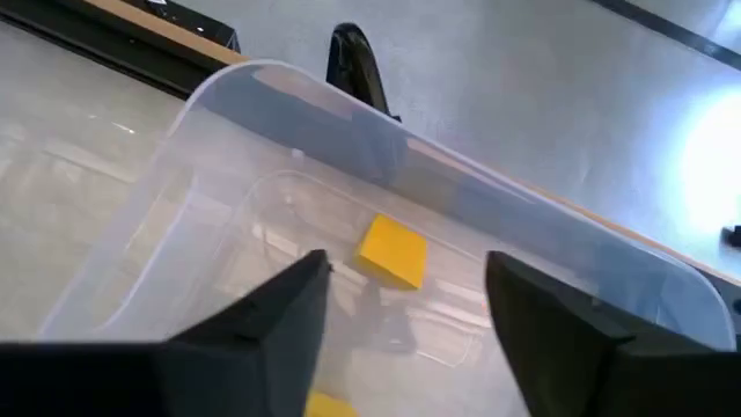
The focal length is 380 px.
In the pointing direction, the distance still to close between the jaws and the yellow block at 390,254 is 75 millimetres.
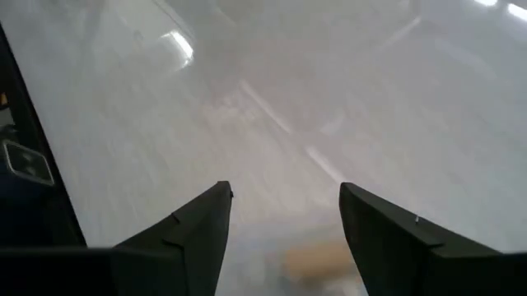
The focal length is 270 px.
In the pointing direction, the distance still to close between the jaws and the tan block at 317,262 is 82 millimetres.
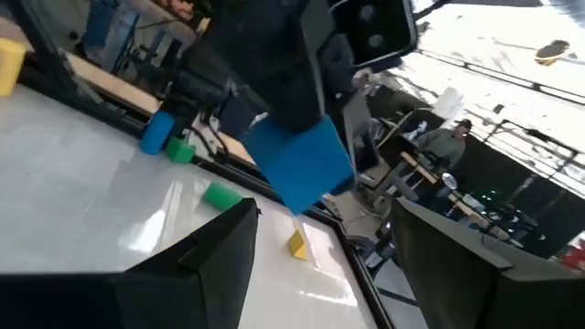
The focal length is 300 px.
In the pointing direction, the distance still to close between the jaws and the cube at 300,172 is 20 millimetres.
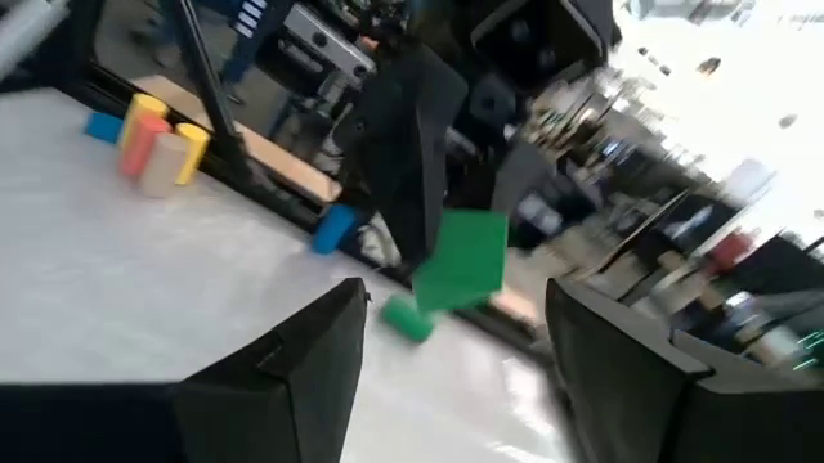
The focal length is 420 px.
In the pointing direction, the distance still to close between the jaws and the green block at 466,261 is 37 millimetres.
